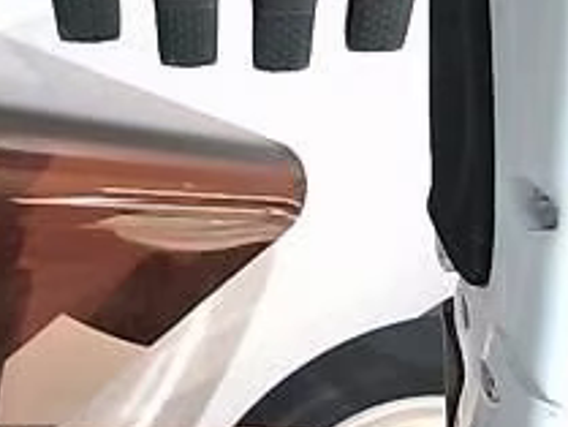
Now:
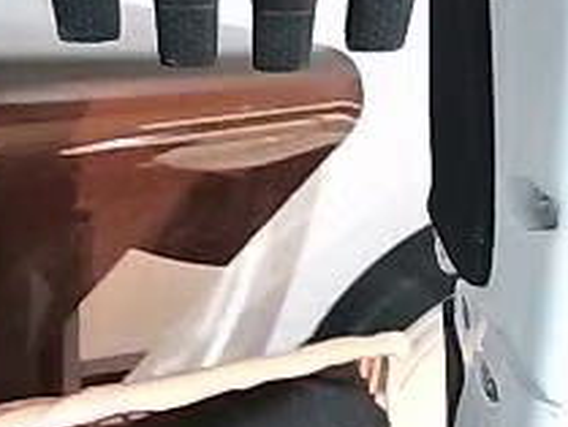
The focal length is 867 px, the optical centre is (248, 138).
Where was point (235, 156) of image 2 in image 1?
[177, 236]
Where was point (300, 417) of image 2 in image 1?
out of view
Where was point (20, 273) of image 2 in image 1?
out of view
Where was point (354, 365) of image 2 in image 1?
out of view
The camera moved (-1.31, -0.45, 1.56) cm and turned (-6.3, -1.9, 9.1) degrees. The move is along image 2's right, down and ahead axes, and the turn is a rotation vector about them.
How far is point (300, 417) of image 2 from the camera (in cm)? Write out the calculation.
In image 1: out of view, so can't triangulate
Depth by eye ~ 38.7 cm
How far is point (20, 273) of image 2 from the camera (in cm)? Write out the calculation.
In image 1: out of view, so can't triangulate
Depth by eye ~ 38.9 cm
